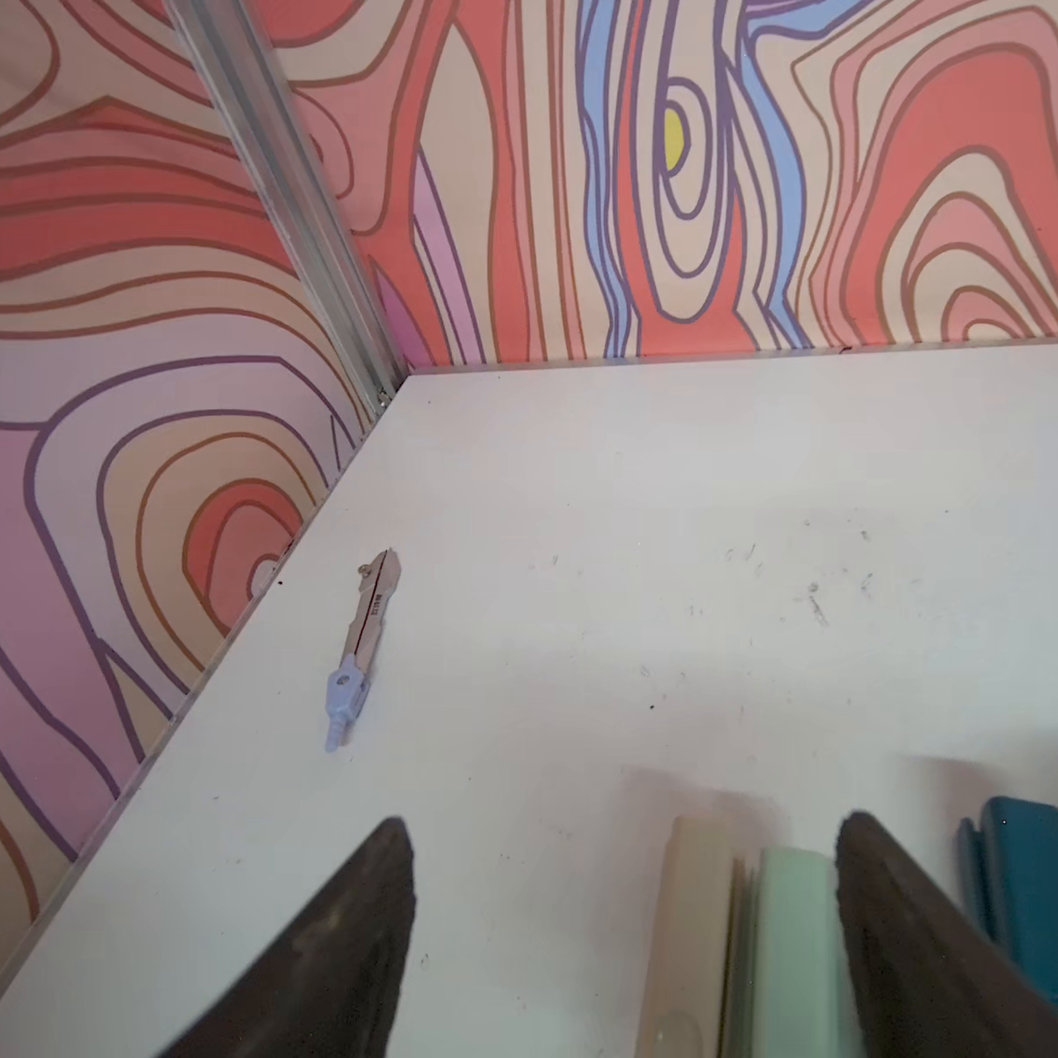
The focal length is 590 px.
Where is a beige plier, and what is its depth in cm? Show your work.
Pixel: (693, 915)
Endpoints: (653, 933), (728, 945)
Apparent size = √((728 - 653)² + (945 - 933)²) = 76 px
Actual size ≈ 2.1 cm
Distance from the camera = focal length × actual size / apparent size = 590 × 2.1 / 76 = 16.3 cm
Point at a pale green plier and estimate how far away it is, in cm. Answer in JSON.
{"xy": [793, 935], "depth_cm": 16.5}
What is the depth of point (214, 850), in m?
0.248
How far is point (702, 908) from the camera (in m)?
0.174
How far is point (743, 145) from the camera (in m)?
0.385
